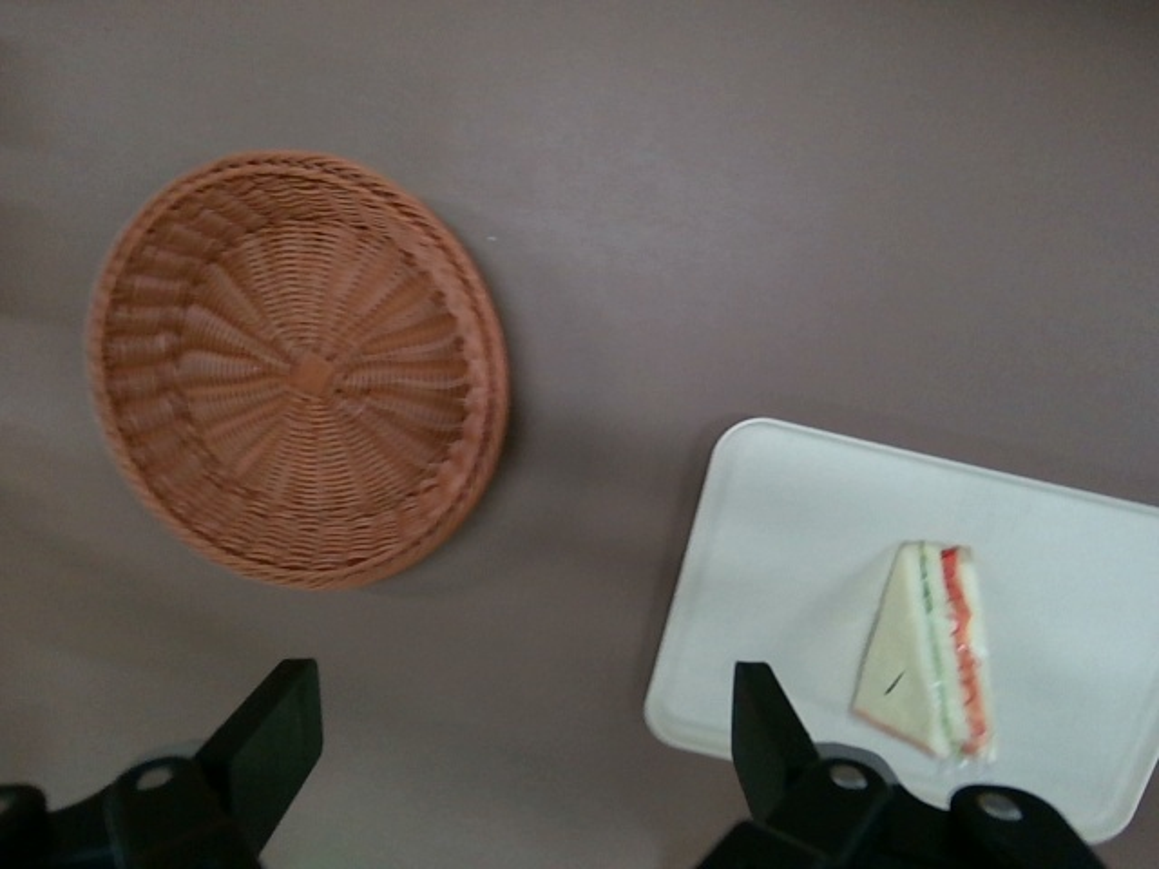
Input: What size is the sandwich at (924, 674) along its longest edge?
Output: 0.141 m
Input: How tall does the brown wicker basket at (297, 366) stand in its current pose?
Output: 0.060 m
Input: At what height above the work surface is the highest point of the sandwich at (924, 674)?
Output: 0.104 m
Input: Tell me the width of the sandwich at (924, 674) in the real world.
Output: 0.082 m
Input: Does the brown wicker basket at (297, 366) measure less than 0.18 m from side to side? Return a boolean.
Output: False
